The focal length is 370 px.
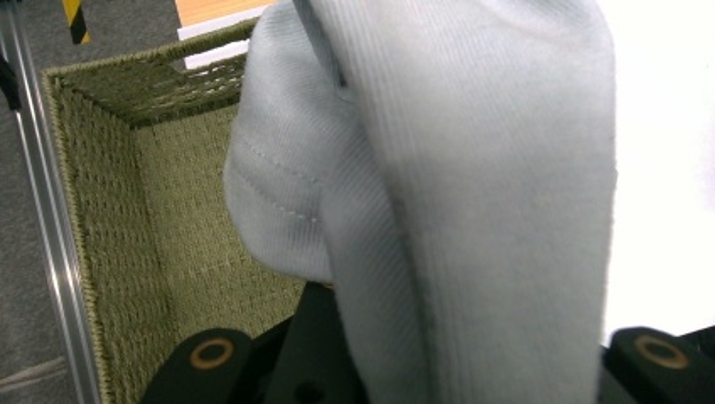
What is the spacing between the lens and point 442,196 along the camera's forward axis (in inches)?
2.22

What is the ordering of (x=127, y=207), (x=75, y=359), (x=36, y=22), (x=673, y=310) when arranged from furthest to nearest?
(x=36, y=22) > (x=75, y=359) > (x=673, y=310) > (x=127, y=207)

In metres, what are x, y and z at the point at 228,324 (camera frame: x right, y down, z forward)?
(-0.136, 0.128, 0.384)

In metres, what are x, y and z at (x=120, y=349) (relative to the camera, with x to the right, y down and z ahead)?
(-0.193, 0.120, 0.295)

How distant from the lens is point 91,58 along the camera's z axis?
1081mm

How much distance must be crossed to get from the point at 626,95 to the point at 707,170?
123 millimetres

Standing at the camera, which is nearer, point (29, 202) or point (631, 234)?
point (631, 234)

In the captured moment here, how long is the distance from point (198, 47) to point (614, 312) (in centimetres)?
49.8

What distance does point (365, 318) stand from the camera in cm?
6.5

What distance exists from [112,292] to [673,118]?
0.601 m

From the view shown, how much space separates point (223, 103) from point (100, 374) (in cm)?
27.7

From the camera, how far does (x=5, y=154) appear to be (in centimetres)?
106.1

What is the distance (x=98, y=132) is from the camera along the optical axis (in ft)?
1.133

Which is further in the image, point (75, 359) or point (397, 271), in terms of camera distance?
point (75, 359)

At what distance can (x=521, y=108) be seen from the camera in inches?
2.46

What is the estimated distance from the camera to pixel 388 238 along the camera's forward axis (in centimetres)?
6.1

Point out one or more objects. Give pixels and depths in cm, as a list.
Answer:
- garment (437, 169): 5.7 cm

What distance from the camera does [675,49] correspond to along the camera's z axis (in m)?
0.422
